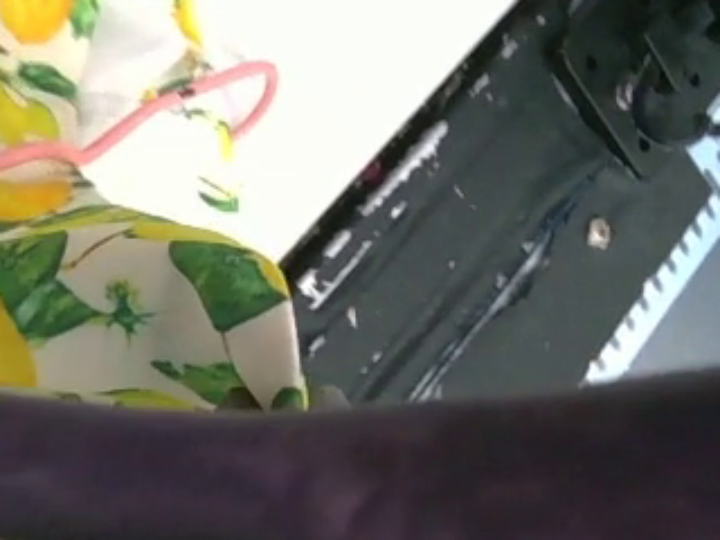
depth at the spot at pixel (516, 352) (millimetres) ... 364
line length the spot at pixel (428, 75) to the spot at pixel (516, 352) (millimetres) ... 106
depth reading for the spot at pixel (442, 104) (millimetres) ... 354
